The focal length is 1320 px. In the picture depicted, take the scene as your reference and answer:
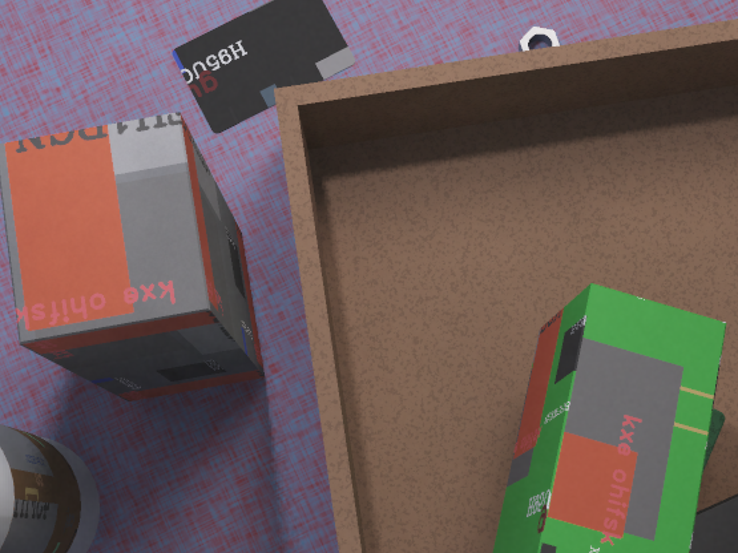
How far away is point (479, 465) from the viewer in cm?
66.1

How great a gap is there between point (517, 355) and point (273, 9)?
0.751 feet

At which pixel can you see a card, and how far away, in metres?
[262, 56], 0.709 metres

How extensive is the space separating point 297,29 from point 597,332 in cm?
26.0

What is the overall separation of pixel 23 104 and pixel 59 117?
2.1 cm

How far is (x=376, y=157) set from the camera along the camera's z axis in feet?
2.277

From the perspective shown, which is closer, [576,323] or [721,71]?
[576,323]

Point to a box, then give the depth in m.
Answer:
(608, 457), 0.538 m

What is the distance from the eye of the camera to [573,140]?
0.693 metres

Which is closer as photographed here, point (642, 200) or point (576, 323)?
point (576, 323)

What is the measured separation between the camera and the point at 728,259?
0.679m

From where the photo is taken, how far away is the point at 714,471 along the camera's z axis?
2.157 ft

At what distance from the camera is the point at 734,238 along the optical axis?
0.681 m

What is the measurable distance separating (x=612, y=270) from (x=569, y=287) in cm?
2.4

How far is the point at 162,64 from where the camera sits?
711mm

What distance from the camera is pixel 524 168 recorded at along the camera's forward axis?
691mm

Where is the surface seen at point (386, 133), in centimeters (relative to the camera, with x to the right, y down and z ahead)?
(0.9, -7.5, 68.9)

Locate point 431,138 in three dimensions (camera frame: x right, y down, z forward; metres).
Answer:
(0.033, -0.073, 0.695)
